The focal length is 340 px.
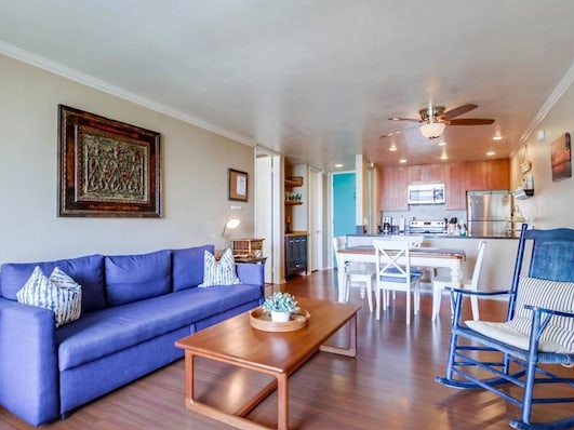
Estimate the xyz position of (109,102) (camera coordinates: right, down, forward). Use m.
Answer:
(-1.59, -1.02, 3.08)

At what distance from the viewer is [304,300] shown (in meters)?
2.85

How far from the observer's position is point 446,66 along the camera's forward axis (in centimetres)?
256

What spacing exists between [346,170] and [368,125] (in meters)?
3.43

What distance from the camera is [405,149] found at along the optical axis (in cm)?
548

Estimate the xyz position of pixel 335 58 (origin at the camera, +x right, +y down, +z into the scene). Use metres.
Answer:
(0.36, -1.14, 2.47)

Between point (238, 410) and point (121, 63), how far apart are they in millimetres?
2546

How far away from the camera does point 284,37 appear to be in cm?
218

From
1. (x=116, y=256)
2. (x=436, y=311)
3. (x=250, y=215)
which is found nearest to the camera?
(x=116, y=256)

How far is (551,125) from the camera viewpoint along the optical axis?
3.29 meters

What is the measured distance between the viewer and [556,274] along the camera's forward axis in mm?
2152

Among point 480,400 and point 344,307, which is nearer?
point 480,400

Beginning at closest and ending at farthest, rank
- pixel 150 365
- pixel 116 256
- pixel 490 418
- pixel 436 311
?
pixel 490 418
pixel 150 365
pixel 116 256
pixel 436 311

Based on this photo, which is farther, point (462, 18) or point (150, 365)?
point (150, 365)

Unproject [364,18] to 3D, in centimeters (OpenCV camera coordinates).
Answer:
(46, -116, 199)

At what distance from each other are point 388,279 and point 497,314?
4.18 ft

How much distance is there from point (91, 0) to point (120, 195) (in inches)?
66.0

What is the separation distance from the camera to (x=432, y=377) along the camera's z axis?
2302mm

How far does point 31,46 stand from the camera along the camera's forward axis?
238 cm

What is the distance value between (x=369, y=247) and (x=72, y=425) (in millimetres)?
3558

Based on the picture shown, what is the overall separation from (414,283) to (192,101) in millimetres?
3048

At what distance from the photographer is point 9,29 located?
2171 mm

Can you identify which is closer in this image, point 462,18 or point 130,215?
point 462,18
